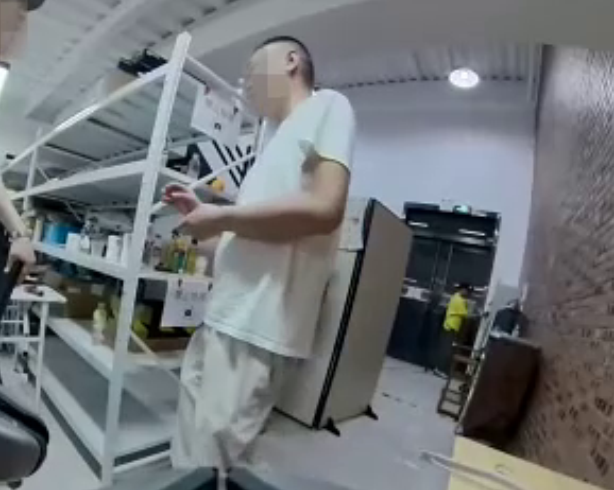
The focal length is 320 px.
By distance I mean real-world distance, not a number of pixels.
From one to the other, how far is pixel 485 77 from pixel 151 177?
6476 mm

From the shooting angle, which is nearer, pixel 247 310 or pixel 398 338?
pixel 247 310

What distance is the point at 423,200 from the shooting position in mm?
6221

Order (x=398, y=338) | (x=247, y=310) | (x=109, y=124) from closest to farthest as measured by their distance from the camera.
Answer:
(x=247, y=310), (x=109, y=124), (x=398, y=338)

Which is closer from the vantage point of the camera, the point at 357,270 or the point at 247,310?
the point at 247,310

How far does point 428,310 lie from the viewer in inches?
226.91

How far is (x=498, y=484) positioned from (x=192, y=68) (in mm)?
1770

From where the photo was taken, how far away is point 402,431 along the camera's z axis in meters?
2.65

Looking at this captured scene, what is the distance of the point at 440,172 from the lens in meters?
6.16

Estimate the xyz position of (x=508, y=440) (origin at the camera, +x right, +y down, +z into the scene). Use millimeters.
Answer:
(1741, 1463, 2239)

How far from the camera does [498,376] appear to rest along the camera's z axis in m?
2.37

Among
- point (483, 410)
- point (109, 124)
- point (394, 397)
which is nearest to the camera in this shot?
point (109, 124)

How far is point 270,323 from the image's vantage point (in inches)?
30.14

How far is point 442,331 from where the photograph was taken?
5.57 metres

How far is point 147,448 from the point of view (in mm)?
1285

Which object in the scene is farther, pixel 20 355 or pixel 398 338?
pixel 398 338

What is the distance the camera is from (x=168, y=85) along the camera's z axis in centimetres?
116.6

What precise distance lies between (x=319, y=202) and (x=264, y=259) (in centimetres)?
19.9

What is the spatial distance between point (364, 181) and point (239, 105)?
554.0cm

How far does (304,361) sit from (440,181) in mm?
4942

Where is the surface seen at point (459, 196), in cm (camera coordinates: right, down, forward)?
(276.2, -92.7, 594.9)

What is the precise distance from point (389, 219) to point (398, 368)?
3.60 meters

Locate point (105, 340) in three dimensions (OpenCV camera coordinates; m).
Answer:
(-1.014, 0.462, 1.364)
